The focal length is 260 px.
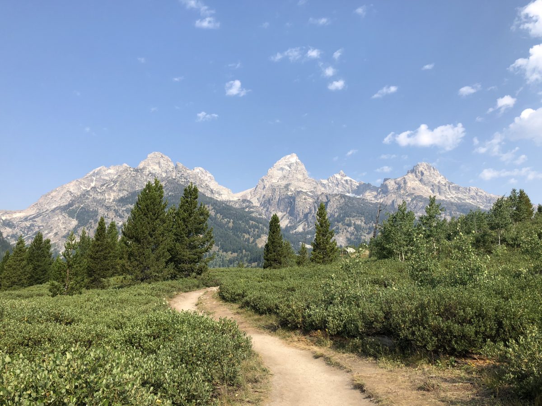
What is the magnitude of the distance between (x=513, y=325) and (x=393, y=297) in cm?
380

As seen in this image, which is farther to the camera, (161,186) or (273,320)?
(161,186)

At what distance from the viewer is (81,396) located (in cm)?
391

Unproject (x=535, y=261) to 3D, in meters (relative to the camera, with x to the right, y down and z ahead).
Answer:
(18.40, 4.09, 18.38)

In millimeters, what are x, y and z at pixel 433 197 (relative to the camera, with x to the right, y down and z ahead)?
(25852, -827, 42125)

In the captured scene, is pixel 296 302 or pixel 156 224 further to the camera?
pixel 156 224

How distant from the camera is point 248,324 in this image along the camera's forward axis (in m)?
16.2

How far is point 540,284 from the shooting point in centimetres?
1096

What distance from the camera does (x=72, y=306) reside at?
1455 centimetres

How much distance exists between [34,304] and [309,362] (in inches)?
495

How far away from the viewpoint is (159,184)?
37.1 meters

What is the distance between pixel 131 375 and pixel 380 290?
39.2ft

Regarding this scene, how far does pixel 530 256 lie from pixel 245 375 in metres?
25.3

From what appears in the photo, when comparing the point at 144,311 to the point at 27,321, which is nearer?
the point at 27,321

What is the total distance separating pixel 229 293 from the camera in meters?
23.2

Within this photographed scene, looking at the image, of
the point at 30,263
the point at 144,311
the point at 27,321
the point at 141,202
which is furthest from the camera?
the point at 30,263

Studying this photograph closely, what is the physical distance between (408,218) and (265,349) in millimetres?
33258

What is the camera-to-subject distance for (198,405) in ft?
20.4

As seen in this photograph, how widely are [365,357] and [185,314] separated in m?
7.29

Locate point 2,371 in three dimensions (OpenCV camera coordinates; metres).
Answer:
(-4.10, 2.59, 4.05)

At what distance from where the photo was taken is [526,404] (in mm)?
5219

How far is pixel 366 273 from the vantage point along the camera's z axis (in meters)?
21.7

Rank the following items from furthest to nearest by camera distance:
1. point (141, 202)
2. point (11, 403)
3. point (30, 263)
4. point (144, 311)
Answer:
point (30, 263), point (141, 202), point (144, 311), point (11, 403)
